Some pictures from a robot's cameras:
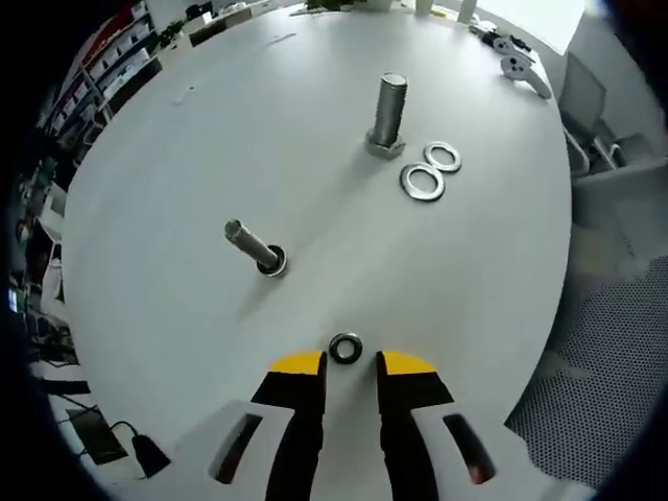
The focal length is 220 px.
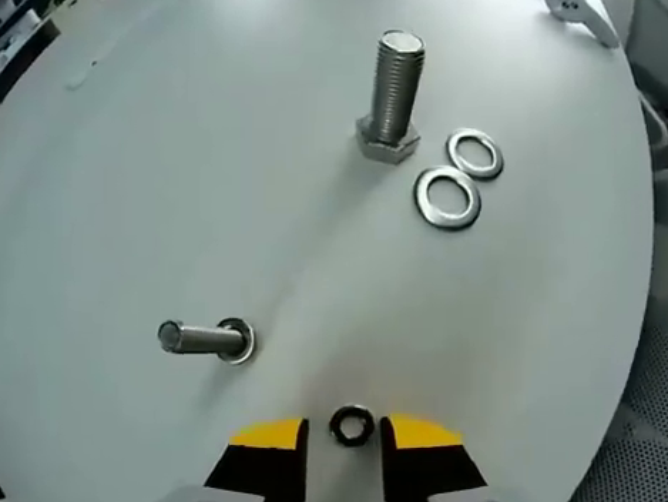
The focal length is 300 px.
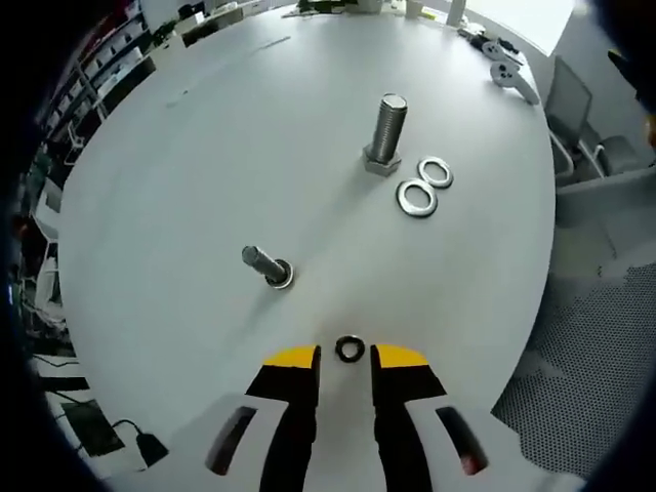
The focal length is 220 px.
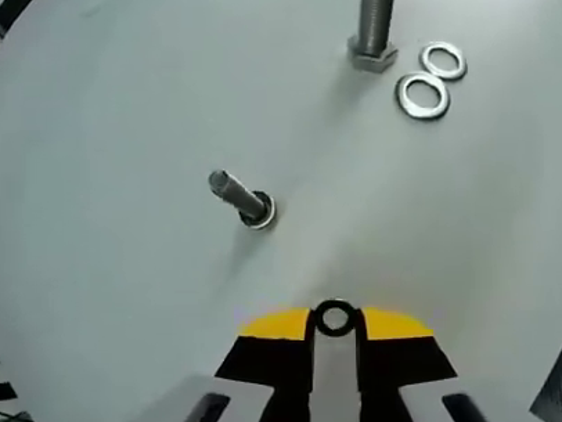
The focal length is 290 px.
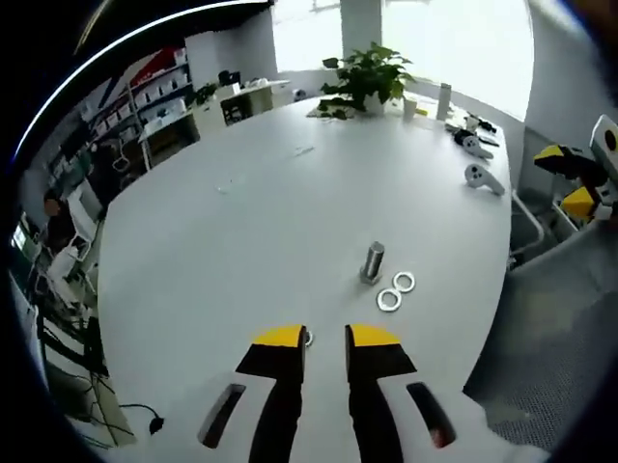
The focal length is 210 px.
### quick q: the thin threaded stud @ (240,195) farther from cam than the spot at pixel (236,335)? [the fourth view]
no

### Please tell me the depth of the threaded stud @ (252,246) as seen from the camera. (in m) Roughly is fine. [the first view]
It's roughly 0.10 metres from the lens.

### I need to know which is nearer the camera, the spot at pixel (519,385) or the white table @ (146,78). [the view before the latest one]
The spot at pixel (519,385).

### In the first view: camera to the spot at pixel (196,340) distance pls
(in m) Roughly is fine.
0.12 metres or so.

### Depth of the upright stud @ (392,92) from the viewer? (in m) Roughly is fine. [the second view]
Around 0.11 metres.

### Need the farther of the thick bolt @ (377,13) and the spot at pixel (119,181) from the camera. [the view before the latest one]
The spot at pixel (119,181) is farther.

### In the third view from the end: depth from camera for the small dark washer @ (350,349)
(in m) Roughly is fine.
I'd estimate 0.14 metres.

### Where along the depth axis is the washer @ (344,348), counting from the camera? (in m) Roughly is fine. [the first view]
That's 0.12 metres.

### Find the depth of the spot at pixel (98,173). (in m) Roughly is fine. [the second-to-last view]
It's roughly 0.20 metres from the lens.

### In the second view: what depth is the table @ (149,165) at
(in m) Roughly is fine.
0.16 metres or so.

